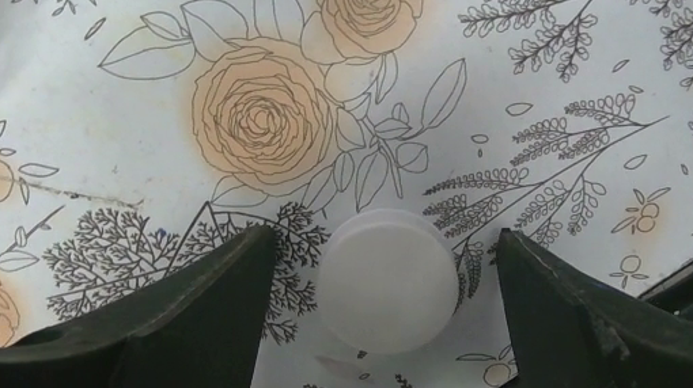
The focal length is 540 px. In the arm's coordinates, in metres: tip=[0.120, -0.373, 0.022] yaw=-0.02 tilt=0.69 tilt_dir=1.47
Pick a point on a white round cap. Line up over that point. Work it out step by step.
White round cap: pixel (387, 282)
Spot straight below the gripper: (385, 242)
Error right in the picture: about 0.000 m
Error up in the picture: about -0.012 m
Picture right, in the arm's axes = (cos(yaw), sin(yaw)) = (cos(-0.02), sin(-0.02)) = (1.000, -0.020)
Picture up, in the arm's axes = (-sin(yaw), cos(yaw)) = (0.020, 1.000)
Move = error right * picture right + error up * picture up = 0.000 * (1.000, -0.020) + (-0.012) * (0.020, 1.000) = (0.000, -0.012) m
New position = tip + move = (0.120, -0.373) + (0.000, -0.012) = (0.120, -0.385) m
Distance to move = sqrt(0.000^2 + (-0.012)^2) = 0.012 m
Lined up already (within 0.02 m)? 0.012 < 0.02, so yes
